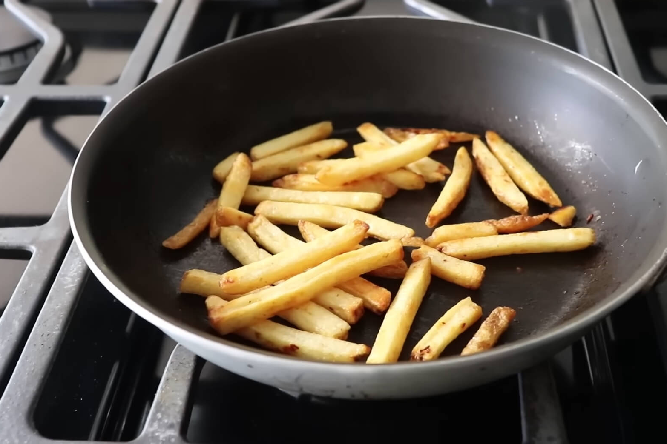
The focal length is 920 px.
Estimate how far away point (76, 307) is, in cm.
42.7
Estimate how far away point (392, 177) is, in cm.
52.7
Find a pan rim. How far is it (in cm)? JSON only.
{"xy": [362, 368], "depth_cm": 34.7}
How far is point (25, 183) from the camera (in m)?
0.536
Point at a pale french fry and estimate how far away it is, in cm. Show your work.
Pixel: (304, 285)
Opposite edges: (213, 325), (401, 244)
Apparent size = √((401 - 213)² + (325 - 244)²) = 205 px
Physical size ≈ 9.2 cm
Distance from the camera = focal length × physical size / apparent size = 920 × 9.2 / 205 = 41.3 cm
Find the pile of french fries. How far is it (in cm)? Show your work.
Pixel: (339, 252)
Opposite edges: (166, 245), (575, 213)
Apparent size = √((575 - 166)² + (245 - 213)²) = 410 px
Physical size ≈ 20.9 cm
Distance from the camera = focal length × physical size / apparent size = 920 × 20.9 / 410 = 46.9 cm
